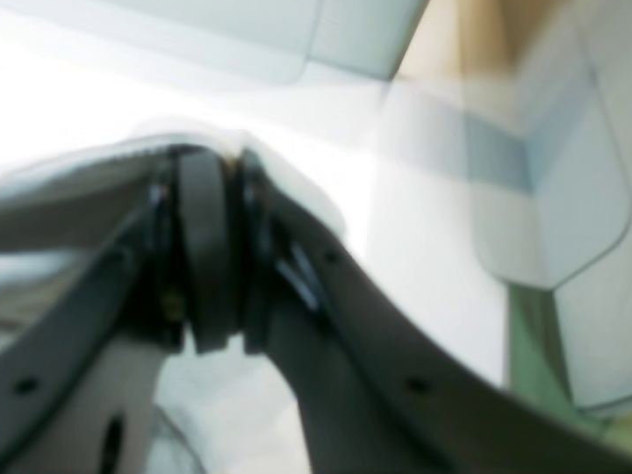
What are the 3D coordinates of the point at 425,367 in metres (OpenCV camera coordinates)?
(0.013, 0.016, 0.064)

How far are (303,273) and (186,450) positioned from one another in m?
0.284

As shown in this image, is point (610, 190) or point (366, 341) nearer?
point (366, 341)

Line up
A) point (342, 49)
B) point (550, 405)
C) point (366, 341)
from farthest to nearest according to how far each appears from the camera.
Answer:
point (342, 49) > point (550, 405) > point (366, 341)

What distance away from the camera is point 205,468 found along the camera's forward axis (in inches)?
12.50

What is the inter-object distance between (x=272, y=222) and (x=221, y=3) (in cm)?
52.4

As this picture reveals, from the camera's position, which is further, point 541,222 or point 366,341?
point 541,222

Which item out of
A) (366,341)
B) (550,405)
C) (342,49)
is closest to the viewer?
(366,341)

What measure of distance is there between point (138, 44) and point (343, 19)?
0.785 ft

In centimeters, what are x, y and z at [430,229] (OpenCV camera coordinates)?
(10.4, -0.8, 48.3)

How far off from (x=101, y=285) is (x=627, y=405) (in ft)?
1.337

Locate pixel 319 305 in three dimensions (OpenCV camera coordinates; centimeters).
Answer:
(0.0, 1.1, 7.8)

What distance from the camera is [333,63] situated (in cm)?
58.3

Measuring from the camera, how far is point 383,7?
52.6cm

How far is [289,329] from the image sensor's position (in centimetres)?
9.2

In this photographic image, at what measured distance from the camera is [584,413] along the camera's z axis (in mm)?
409

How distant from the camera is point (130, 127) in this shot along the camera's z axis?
1.520 ft

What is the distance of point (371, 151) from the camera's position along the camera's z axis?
0.525 meters

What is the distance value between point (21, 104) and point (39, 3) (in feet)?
0.601

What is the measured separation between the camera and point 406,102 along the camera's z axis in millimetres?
586

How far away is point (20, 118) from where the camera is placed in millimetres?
434

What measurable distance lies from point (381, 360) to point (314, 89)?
1.739 ft
